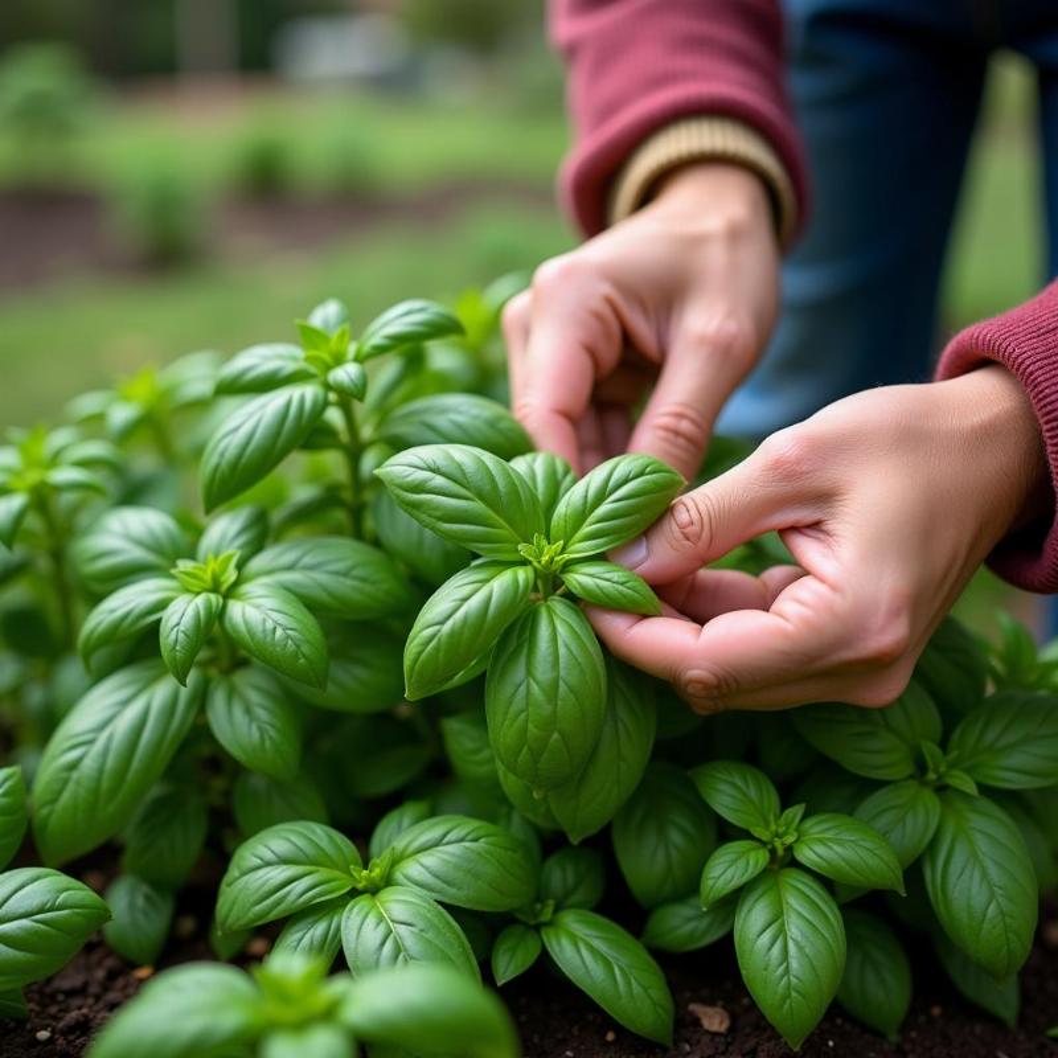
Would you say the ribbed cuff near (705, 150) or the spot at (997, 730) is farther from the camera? ribbed cuff near (705, 150)
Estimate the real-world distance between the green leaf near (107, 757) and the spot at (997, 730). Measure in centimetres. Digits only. 26.9
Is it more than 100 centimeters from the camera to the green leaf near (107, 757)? no
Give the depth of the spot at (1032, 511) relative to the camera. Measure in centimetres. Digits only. 58.4
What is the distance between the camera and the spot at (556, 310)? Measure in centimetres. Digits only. 61.6
